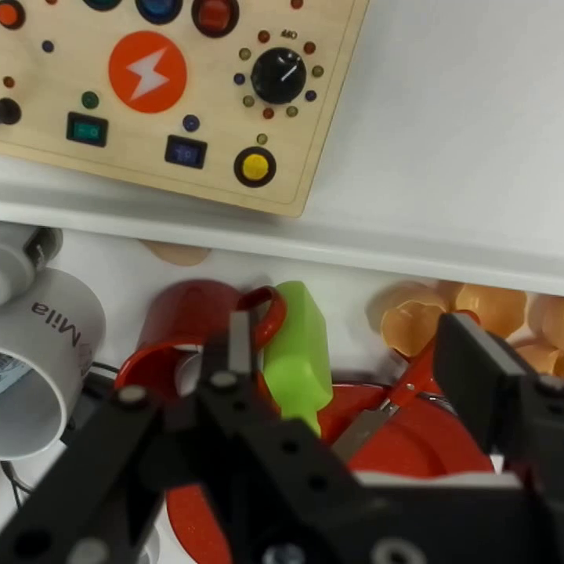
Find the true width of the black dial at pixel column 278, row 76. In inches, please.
1.0 in or so.
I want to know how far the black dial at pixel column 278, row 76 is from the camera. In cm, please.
I'd estimate 27.8 cm.
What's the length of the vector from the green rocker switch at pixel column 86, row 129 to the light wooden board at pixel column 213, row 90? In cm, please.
I get 7.0 cm.
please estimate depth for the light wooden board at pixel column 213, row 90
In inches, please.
11.4 in from the camera.
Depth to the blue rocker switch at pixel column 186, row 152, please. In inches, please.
12.0 in from the camera.
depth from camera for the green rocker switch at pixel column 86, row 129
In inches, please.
The green rocker switch at pixel column 86, row 129 sits about 11.9 in away.
